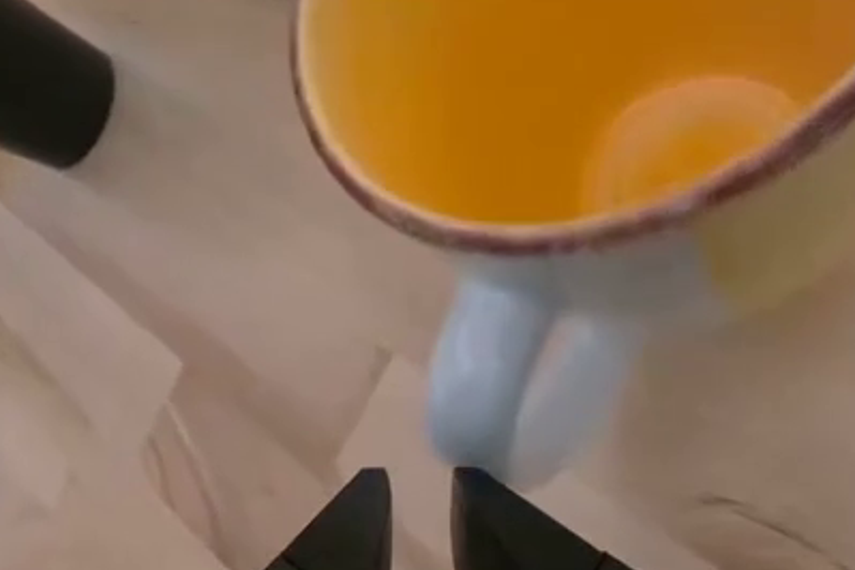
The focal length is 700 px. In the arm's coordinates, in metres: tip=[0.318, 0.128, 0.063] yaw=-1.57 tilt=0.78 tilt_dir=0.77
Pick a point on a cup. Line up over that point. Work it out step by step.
Cup: at (628, 138)
Spot straight below the gripper: (586, 495)
Gap right in the picture ≈ 0.017 m
Gap up in the picture ≈ 0.089 m
Picture right, in the arm's axes = (cos(yaw), sin(yaw)) = (cos(-1.57), sin(-1.57)) = (0.001, -1.000)
Picture up, in the arm's axes = (-sin(yaw), cos(yaw)) = (1.000, 0.001)
Move = gap right × picture right + gap up × picture up = 0.017 × (0.001, -1.000) + 0.089 × (1.000, 0.001) = (0.089, -0.017) m
Target = tip + move = (0.318, 0.128) + (0.089, -0.017) = (0.407, 0.111) m
Distance to move = √(0.089² + (-0.017)²) = 0.091 m
Already lined up (within 0.02 m)? 0.091 ≥ 0.02, so no
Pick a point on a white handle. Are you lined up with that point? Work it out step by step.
White handle: at (489, 393)
Spot straight below the gripper: (586, 495)
Gap right in the picture ≈ 0.008 m, ignoring height (the point only appears left of the landing spot because of the viewpoint)
Gap up in the picture ≈ 0.016 m
Picture right, in the arm's axes = (cos(yaw), sin(yaw)) = (cos(-1.57), sin(-1.57)) = (0.001, -1.000)
Picture up, in the arm's axes = (-sin(yaw), cos(yaw)) = (1.000, 0.001)
Move = gap right × picture right + gap up × picture up = 0.008 × (0.001, -1.000) + 0.016 × (1.000, 0.001) = (0.016, -0.008) m
Target = tip + move = (0.318, 0.128) + (0.016, -0.008) = (0.334, 0.120) m
Distance to move = √(0.016² + (-0.008)²) = 0.018 m
Lined up (within 0.02 m)? 0.018 < 0.02, so yes
